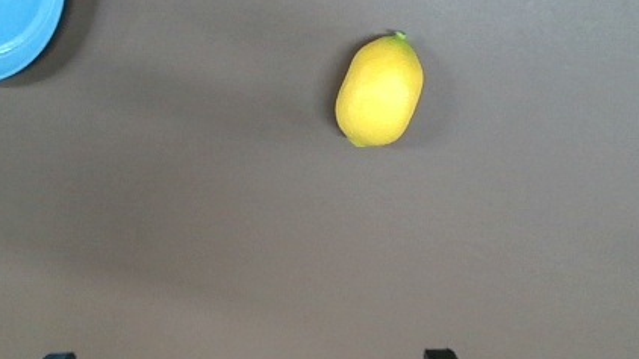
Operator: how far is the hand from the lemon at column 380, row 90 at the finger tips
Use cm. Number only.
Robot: 29.2
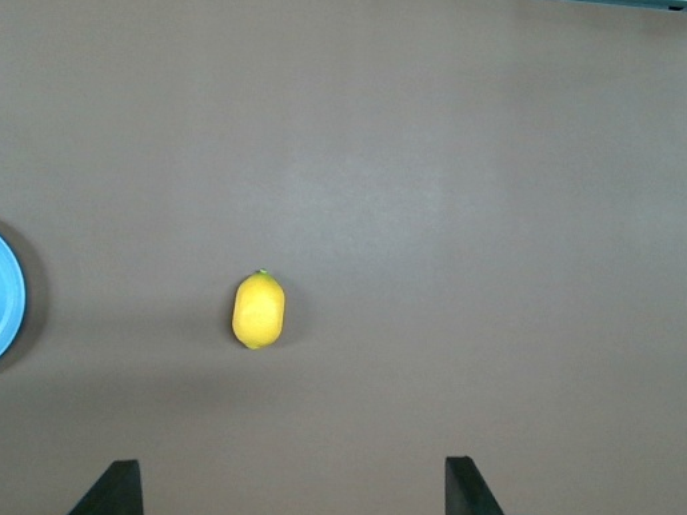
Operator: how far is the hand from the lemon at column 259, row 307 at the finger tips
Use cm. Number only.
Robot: 42.1
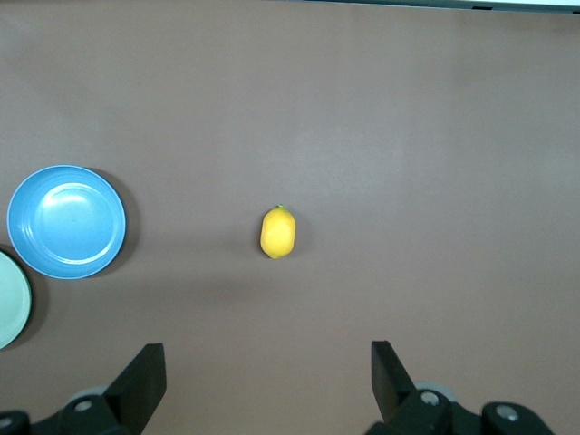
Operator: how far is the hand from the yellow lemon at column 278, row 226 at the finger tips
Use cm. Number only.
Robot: 42.2
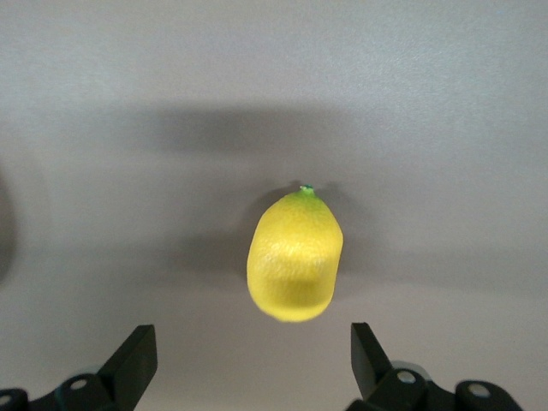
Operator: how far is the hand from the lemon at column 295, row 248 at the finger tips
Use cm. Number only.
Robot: 5.3
